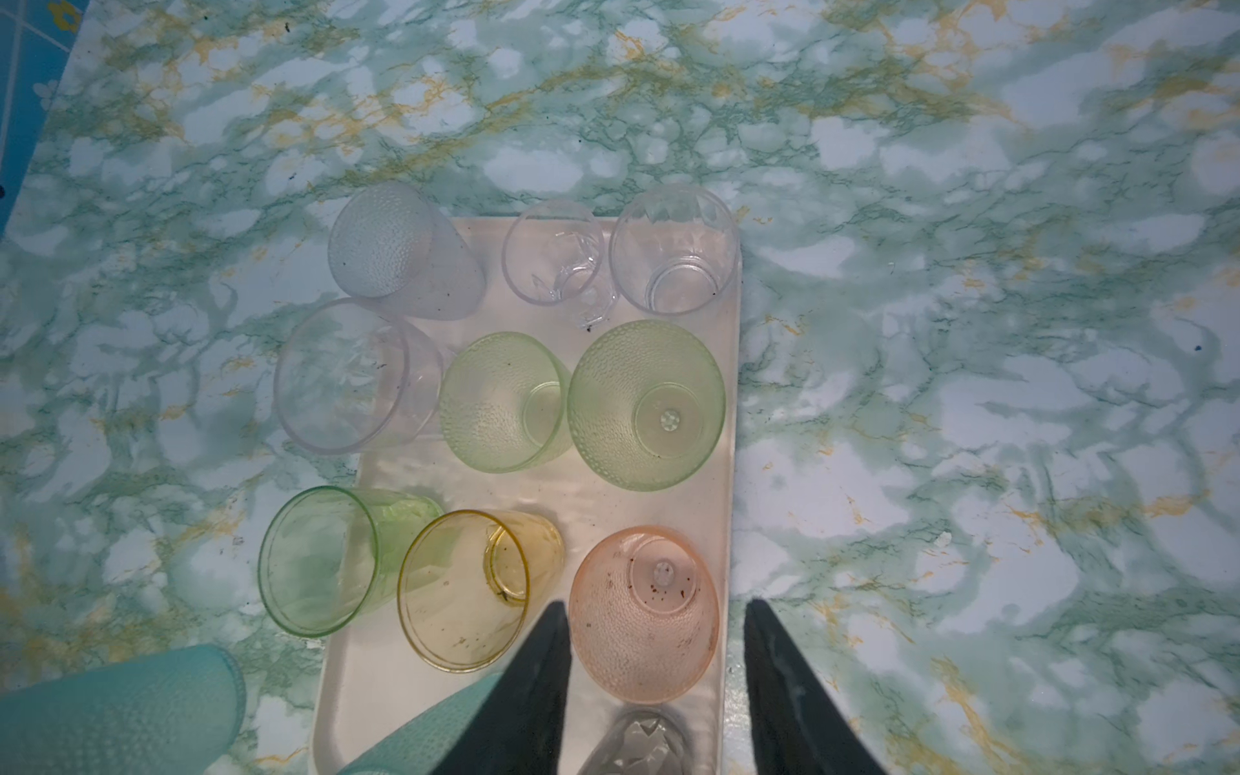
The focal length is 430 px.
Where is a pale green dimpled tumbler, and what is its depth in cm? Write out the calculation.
Location: (626, 391)
Edge pixels: (568, 405), (725, 405)
Size in pixels = 725 - 568 = 157 px
True size ≈ 7.5 cm
Distance from the camera = focal length * true size / size in pixels = 430 * 7.5 / 157 = 20.5 cm
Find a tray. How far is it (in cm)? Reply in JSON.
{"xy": [376, 687], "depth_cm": 29.9}
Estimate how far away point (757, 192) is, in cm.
32.6
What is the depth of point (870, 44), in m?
0.335
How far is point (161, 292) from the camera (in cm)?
39.0
